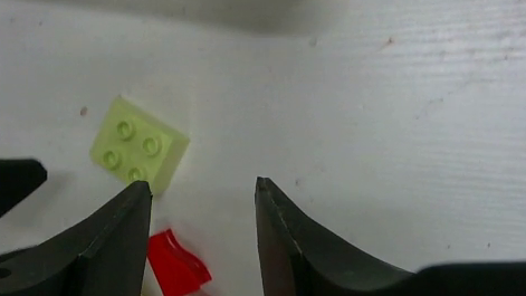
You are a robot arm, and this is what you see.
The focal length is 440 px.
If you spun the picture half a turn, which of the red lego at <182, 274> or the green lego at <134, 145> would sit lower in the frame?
The green lego.
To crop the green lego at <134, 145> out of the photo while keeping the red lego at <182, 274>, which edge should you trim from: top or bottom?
Top.
